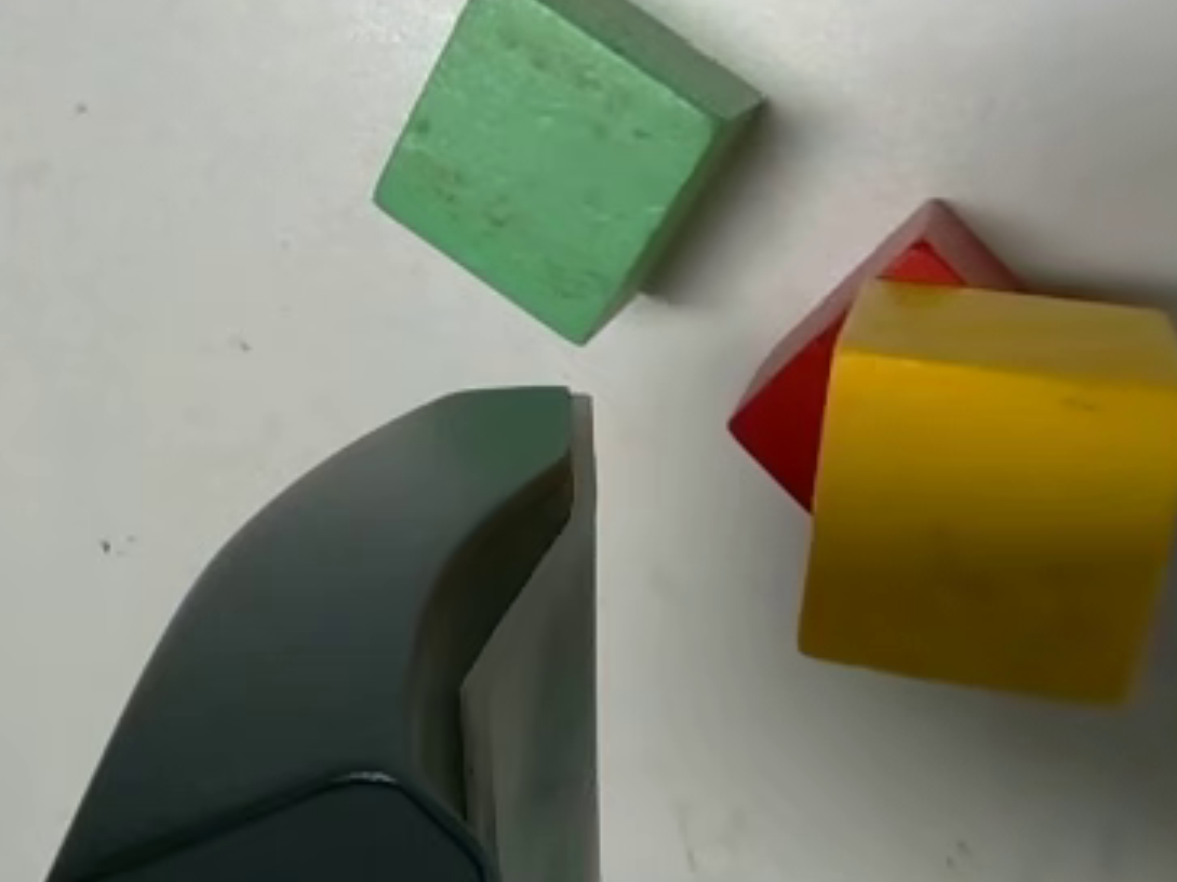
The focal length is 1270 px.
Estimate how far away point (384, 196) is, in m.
0.20
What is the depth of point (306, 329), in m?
0.25
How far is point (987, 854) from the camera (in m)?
0.26
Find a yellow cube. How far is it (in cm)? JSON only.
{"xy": [997, 481], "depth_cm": 14.1}
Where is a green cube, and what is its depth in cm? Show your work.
Pixel: (559, 141)
Edges: (466, 268), (644, 13)
Size in the image = sqrt((644 - 466)^2 + (268 - 13)^2) = 311 px
True size: about 4.9 cm
Distance from the camera = focal length * true size / size in the image = 1270 * 4.9 / 311 = 20.0 cm
